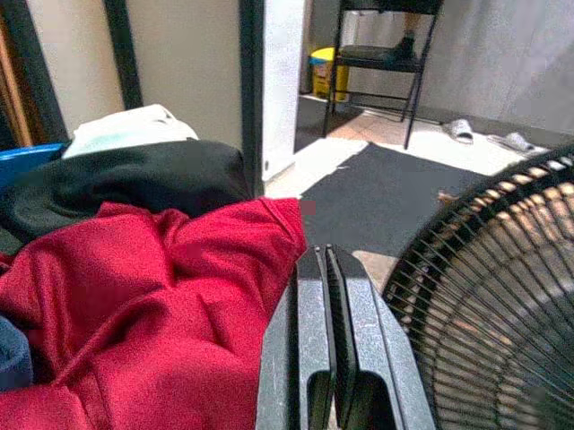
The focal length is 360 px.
> Is the gap between the camera and the point at (253, 13) smaller than 2000mm? Return a boolean.
True
> Give the depth of the point at (134, 370) relative to the camera. Measure in millimetres.
~143mm
> Tell me the distance from the camera to the point at (131, 413). Measure in millimetres.
~133mm
> Depth reading at the point at (115, 259) (millimetres)?
~186mm
> Report the depth value at the point at (482, 367). Measure in millimetres.
~242mm
